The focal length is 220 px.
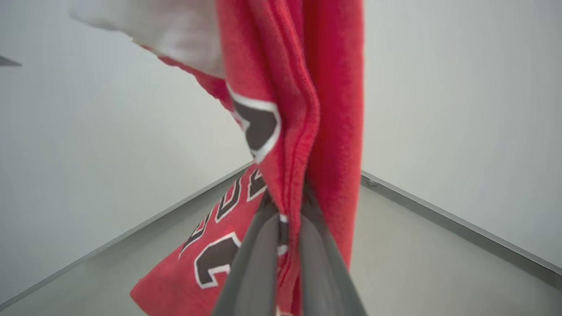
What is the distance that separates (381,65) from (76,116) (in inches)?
28.80

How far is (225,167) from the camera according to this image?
2.256 feet

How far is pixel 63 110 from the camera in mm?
364

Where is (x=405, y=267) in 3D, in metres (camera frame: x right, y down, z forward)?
(0.351, 0.264, 0.599)

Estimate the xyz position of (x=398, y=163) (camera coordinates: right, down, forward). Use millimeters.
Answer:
(383, -34, 705)

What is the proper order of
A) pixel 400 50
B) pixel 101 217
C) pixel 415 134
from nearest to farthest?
pixel 101 217 < pixel 400 50 < pixel 415 134

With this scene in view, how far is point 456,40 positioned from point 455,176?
347 mm

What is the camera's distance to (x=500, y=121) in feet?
1.55

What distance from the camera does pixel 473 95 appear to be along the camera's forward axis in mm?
490

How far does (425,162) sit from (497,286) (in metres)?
0.37

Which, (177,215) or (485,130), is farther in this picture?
(177,215)

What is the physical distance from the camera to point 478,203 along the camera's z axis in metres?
0.58

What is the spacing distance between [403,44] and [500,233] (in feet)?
1.91

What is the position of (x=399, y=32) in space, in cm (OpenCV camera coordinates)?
(29.9, -36.0, 53.6)

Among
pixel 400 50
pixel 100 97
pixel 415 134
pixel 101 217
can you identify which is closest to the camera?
pixel 100 97

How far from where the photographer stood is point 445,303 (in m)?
0.51

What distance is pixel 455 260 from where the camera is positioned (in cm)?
59.9

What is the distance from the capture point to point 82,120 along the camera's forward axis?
1.302ft

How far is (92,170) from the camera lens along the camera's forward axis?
0.44 metres

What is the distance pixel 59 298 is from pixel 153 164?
37.4 cm

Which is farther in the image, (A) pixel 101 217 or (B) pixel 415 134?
(B) pixel 415 134

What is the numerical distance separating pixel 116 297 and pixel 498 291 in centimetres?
98.0

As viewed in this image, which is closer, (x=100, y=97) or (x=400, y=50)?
(x=100, y=97)
